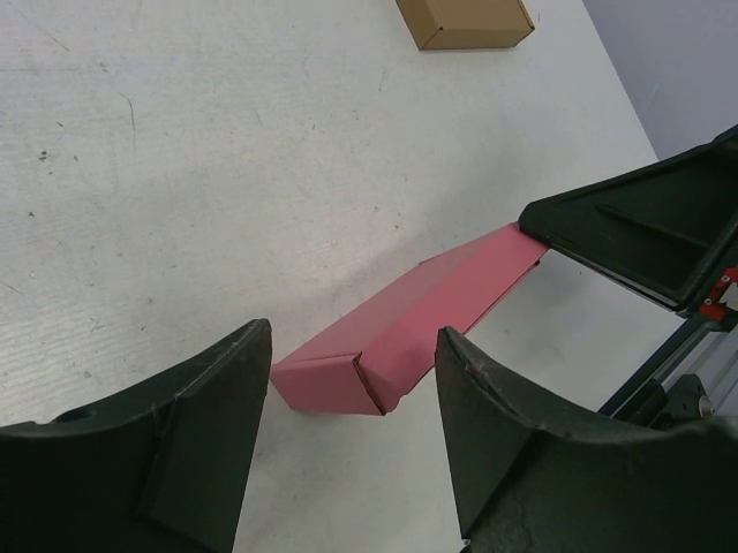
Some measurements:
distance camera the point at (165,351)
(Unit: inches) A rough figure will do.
Around 8 in
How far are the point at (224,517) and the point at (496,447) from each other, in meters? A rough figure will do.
Around 0.07 m
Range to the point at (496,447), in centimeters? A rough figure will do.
Around 8 cm
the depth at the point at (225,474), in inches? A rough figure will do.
Around 4 in
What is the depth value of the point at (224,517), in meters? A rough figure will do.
Around 0.10 m
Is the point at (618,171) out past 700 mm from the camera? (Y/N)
N
